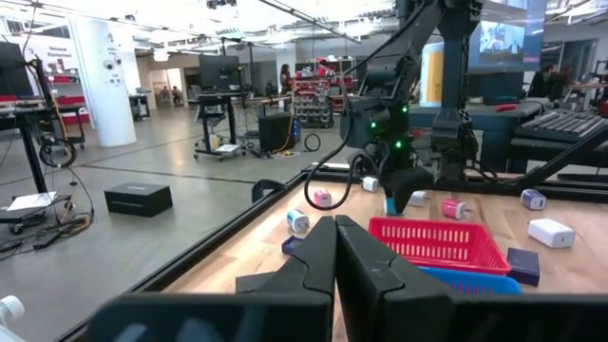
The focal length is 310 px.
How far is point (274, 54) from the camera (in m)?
5.142
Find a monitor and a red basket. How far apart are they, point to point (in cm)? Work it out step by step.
Monitor: at (220, 76), depth ≈ 380.2 cm
Red basket: at (438, 243), depth ≈ 43.6 cm
Offset across the image ≈ 181.0 cm
Depth offset = 380.2 - 43.6 = 336.6 cm
Distance = sqrt(offset across the image^2 + depth offset^2) = sqrt(181.0^2 + 336.6^2) = 382.2 cm
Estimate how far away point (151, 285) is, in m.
0.397
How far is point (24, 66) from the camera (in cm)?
266.1
